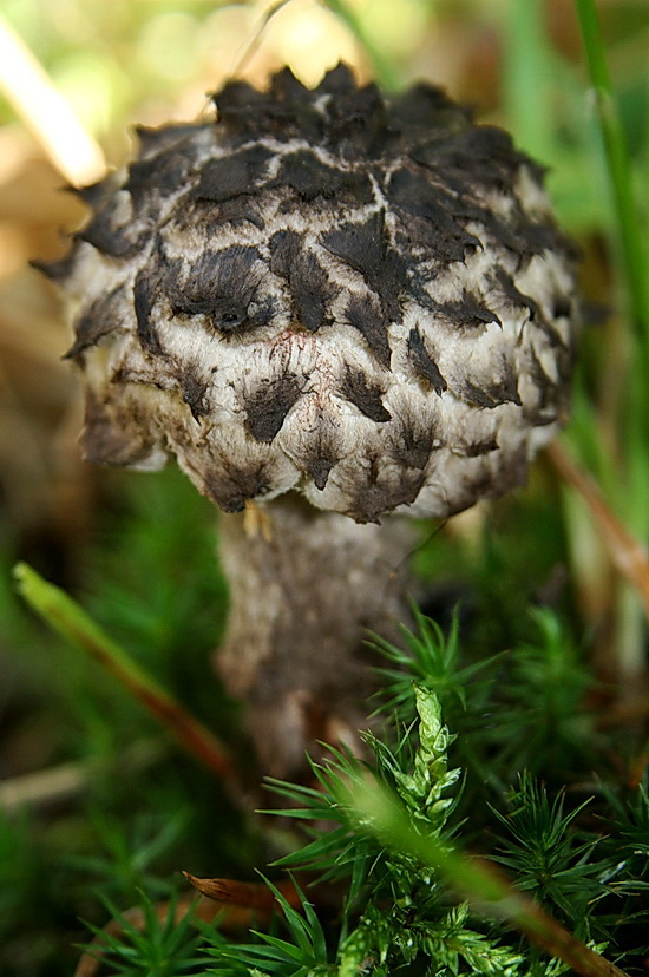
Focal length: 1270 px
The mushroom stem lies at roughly 17.8 cm from the camera.
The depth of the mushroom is 14.5 cm.
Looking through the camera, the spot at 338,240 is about 14.7 cm away.
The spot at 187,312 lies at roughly 14.6 cm from the camera.
